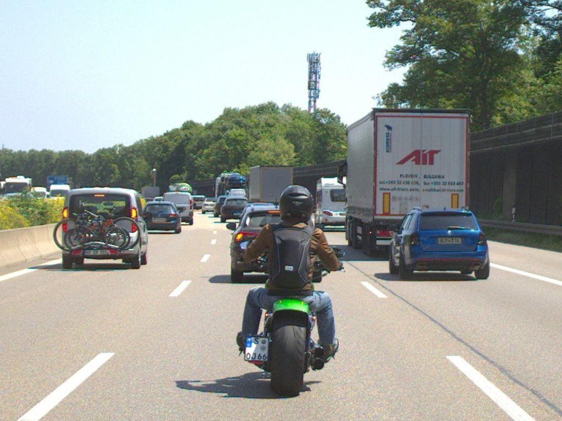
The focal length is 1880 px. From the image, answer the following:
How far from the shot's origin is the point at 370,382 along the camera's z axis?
626 inches

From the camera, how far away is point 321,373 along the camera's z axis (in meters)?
14.2

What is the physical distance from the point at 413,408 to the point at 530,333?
8408 millimetres

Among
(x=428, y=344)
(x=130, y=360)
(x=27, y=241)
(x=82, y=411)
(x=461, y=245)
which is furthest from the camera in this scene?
(x=27, y=241)

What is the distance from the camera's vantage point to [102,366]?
684 inches

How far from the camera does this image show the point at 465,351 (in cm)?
1945

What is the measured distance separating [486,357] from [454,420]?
5620mm

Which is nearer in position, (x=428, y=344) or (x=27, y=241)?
(x=428, y=344)

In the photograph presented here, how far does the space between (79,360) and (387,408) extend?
4865 mm

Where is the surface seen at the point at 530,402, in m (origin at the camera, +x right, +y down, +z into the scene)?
(1.92, 1.47, 14.41)

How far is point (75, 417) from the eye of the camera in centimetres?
1318

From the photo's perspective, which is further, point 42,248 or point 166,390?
point 42,248

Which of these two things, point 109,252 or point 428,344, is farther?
point 109,252

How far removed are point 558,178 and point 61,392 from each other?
6218cm

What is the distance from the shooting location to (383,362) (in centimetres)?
1804

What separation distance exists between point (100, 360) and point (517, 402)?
506cm

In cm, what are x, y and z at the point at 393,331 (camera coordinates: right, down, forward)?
(133, 144, 2235)

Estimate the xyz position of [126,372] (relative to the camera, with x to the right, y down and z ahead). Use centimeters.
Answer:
(-136, 142, 1662)

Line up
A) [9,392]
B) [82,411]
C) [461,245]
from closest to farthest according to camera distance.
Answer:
[82,411], [9,392], [461,245]

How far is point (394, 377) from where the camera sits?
16.5 meters

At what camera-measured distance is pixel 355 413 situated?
543 inches

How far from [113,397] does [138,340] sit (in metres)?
5.86

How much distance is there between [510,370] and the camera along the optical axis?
17.3 m
